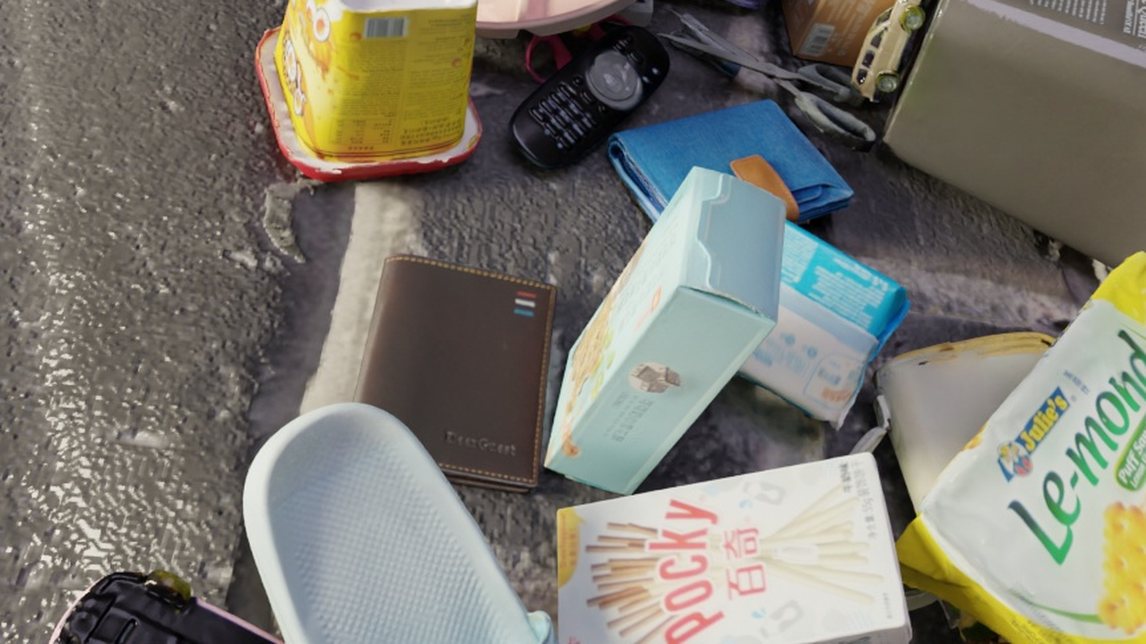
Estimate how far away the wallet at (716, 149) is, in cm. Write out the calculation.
Opposite edges: (609, 160), (830, 162)
Physical span across the line of sight: about 14.1 cm
Span in pixels = sqrt((830 - 609)^2 + (162 - 160)^2) = 221 px
Focal length: about 1220 px
Distance = focal length * physical span / span in pixels = 1220 * 14.1 / 221 = 77.8 cm
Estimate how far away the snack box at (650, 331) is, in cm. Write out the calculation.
Opposite edges: (768, 192), (576, 482)
Physical span across the line of sight: about 16.8 cm
Span in pixels = sqrt((768 - 576)^2 + (482 - 192)^2) = 348 px
Distance = focal length * physical span / span in pixels = 1220 * 16.8 / 348 = 58.9 cm
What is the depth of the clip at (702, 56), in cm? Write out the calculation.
Opposite edges: (675, 10), (734, 77)
Physical span across the line of sight: about 6.4 cm
Span in pixels = sqrt((734 - 675)^2 + (77 - 10)^2) = 89 px
Distance = focal length * physical span / span in pixels = 1220 * 6.4 / 89 = 87.7 cm
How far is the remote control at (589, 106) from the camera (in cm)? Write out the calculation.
Opposite edges: (522, 157), (655, 36)
Physical span across the line of sight: about 11.5 cm
Span in pixels = sqrt((655 - 522)^2 + (157 - 36)^2) = 180 px
Distance = focal length * physical span / span in pixels = 1220 * 11.5 / 180 = 77.9 cm
